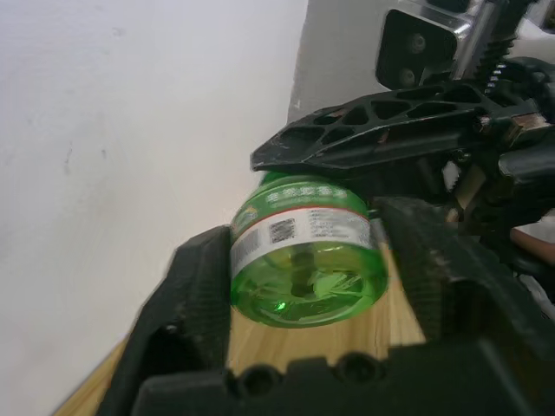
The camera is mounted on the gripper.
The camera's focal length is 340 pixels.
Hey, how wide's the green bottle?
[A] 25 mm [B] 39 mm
B

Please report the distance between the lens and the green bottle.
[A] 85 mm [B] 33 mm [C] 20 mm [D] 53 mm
A

